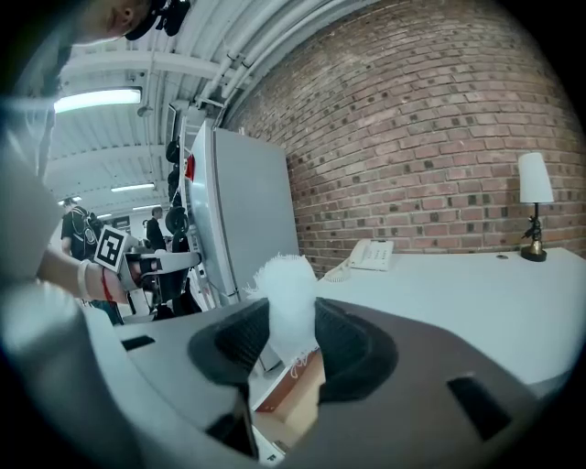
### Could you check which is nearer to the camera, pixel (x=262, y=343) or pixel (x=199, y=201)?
Pixel (x=262, y=343).

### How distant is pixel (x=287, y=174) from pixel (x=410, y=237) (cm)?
I get 80.7 cm.

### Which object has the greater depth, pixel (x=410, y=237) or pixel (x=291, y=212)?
My answer is pixel (x=291, y=212).

